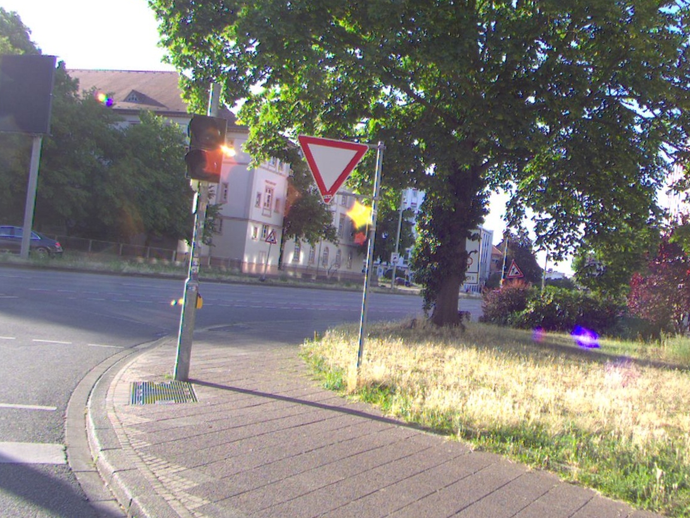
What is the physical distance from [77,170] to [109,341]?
114 ft

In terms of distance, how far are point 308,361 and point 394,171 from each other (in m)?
3.07

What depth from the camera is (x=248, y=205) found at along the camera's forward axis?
5998cm

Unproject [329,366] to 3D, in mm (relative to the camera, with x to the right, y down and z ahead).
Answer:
(-194, 1438, 8767)

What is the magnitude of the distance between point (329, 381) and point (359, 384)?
61cm

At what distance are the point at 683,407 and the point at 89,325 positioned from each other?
1079 centimetres

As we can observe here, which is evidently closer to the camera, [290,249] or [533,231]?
[533,231]

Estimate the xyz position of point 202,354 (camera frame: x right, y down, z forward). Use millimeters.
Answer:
(-2194, 1454, 10244)

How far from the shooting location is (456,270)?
15687 millimetres

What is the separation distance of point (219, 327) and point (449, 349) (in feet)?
18.3

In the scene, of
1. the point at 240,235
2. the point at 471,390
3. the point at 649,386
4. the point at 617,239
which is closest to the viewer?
the point at 471,390

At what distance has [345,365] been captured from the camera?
872cm

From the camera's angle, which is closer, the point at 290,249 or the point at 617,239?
the point at 617,239

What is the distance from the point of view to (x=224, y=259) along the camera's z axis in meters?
60.6

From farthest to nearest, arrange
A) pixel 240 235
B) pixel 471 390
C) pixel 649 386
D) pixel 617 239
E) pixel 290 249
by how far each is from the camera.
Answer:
pixel 290 249, pixel 240 235, pixel 617 239, pixel 649 386, pixel 471 390

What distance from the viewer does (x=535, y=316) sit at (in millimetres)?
20854

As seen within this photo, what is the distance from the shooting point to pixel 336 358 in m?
9.51

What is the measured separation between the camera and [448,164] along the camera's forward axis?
906 centimetres

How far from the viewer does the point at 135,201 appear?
149 ft

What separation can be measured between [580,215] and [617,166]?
61.7 inches

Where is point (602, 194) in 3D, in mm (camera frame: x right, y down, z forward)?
(4170, -1032, 9690)

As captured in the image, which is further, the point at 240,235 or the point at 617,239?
the point at 240,235

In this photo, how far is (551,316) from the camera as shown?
65.8 feet
